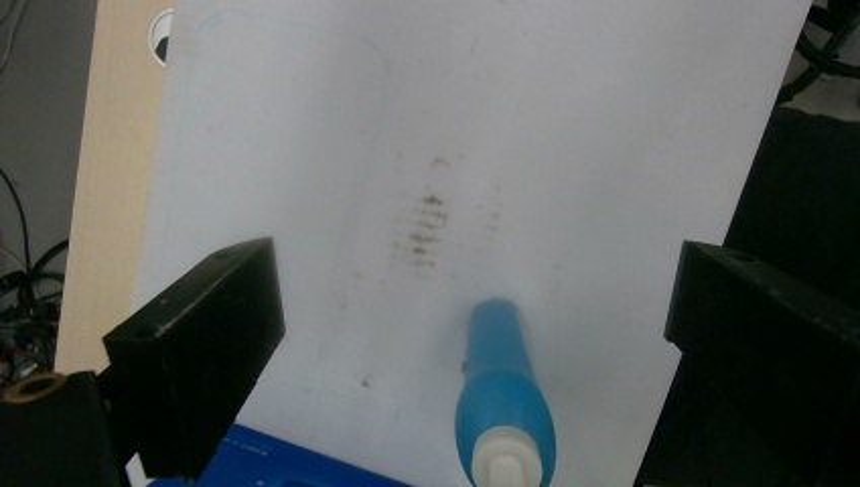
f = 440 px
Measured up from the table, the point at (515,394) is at 6.4 in.
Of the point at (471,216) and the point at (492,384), the point at (492,384) is higher.
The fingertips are 10.5 in off the table.
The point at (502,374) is 5.9 in above the table.
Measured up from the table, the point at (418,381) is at 0.0 in.
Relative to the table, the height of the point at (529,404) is 6.5 in.
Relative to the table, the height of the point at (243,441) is 0.8 in.
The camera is 14.9 in above the table.
